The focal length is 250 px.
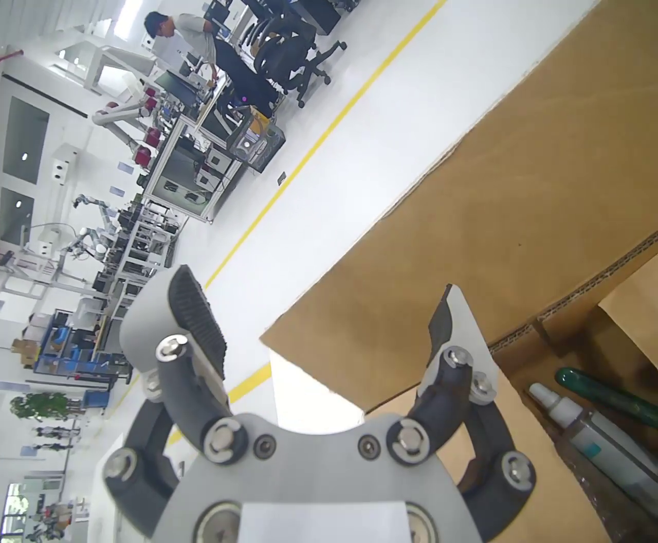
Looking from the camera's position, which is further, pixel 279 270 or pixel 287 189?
pixel 287 189

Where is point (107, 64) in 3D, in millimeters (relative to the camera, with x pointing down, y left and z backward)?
(-4609, 4680, -4815)

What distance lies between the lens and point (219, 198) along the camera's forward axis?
349.5 centimetres

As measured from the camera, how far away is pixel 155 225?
486.2 centimetres

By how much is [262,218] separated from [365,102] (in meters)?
1.274

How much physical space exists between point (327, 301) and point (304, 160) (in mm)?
2175

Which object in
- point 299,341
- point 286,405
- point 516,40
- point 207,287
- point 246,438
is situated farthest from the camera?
point 207,287

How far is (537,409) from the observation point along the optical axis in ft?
0.772

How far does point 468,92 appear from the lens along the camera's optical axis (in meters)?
1.141

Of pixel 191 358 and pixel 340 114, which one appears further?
pixel 340 114

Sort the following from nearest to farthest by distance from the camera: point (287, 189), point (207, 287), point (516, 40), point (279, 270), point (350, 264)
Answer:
1. point (350, 264)
2. point (516, 40)
3. point (279, 270)
4. point (287, 189)
5. point (207, 287)

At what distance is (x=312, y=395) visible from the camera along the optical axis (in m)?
0.474

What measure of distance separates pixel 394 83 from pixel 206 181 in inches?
95.48

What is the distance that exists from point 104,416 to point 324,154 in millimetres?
7194

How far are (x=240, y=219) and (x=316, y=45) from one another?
223.5 cm

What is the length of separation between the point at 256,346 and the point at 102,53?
7410 mm

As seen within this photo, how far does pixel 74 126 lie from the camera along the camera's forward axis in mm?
4939

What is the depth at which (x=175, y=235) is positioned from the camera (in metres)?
4.902

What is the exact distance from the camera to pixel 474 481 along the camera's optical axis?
66mm

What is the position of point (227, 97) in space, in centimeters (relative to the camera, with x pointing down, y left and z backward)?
(-189.7, 99.9, -254.5)

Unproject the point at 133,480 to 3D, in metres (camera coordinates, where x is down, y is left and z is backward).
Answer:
(0.057, 0.052, -0.062)

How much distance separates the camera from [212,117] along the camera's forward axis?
2.494 m
